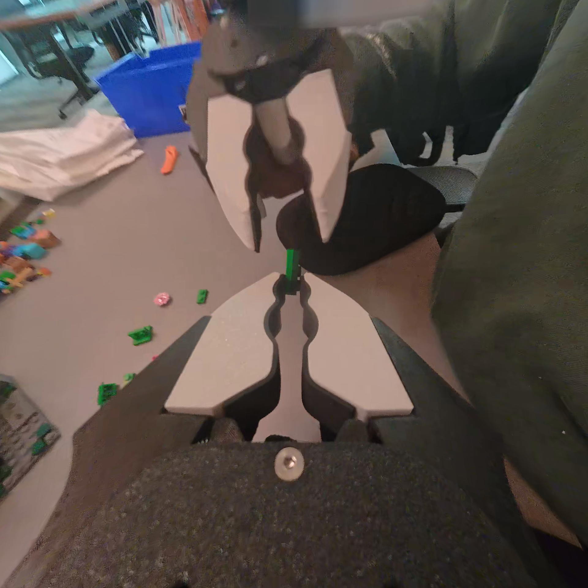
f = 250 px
Along the viewing direction, how far away is the spot at 97,23? Use a full sentence. By my estimate, the spot at 97,23 is 216.8 cm from the camera.
Give me the range from the camera to the spot at 65,293. Use a full sentence. The distance from the camera to the spot at 65,293 is 28.3 cm.
Any idea how far the spot at 97,23 is from the spot at 214,119? Use a full sentence. The real-world distance between the spot at 97,23 and the spot at 214,119 is approximately 348.5 cm.
Estimate how far from the lens the spot at 458,107 is. Use a full sentence. Measured from the camera, the spot at 458,107 is 27.5 cm away.
Distance of the spot at 465,407 from camera < 3 cm? Write 1 for yes and 0 for no. 0
Are the camera and the spot at 539,429 separated by more than 6 cm? Write 1 for yes and 0 for no. 1
How far is it from the spot at 65,293 over to the spot at 458,107? Use a full sentence. The spot at 65,293 and the spot at 458,107 are 49.1 cm apart.
In terms of distance to the camera, which is greater: the spot at 214,119 or the spot at 110,292? Use a full sentence. In this photo, of the spot at 214,119 and the spot at 110,292, the more distant one is the spot at 110,292.
